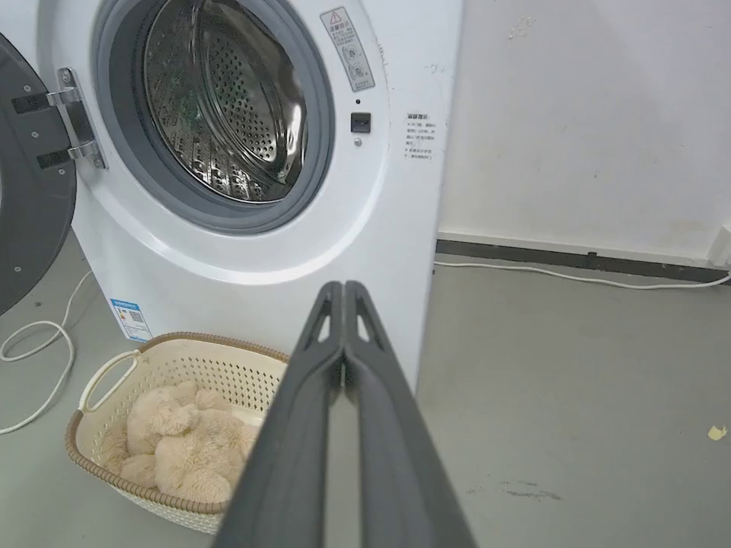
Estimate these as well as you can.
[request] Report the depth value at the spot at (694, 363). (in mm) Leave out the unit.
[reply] 766
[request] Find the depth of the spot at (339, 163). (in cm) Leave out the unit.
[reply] 45.3
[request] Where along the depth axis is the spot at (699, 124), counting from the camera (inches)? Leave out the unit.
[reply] 31.3
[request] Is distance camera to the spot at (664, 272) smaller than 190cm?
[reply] yes
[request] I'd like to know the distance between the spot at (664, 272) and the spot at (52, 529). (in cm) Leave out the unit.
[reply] 134.9
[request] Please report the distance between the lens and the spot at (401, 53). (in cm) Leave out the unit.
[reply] 35.7
